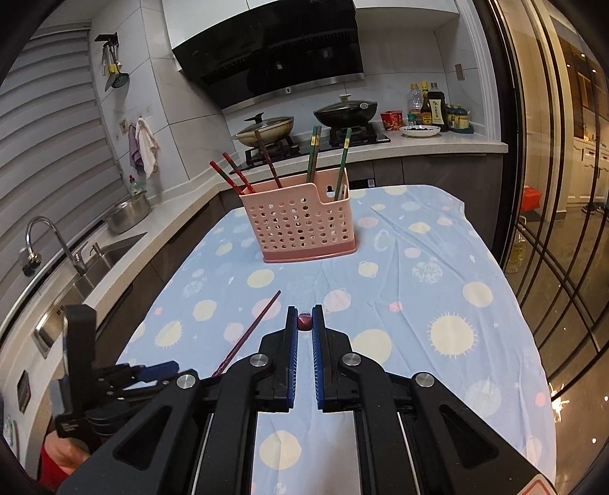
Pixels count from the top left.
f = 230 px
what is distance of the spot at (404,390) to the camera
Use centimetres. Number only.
6.8
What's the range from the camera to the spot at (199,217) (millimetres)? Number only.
857
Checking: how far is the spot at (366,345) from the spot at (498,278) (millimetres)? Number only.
242
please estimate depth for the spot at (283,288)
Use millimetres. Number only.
392
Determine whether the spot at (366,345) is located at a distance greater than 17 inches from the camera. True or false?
false
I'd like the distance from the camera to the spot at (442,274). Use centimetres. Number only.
32.4
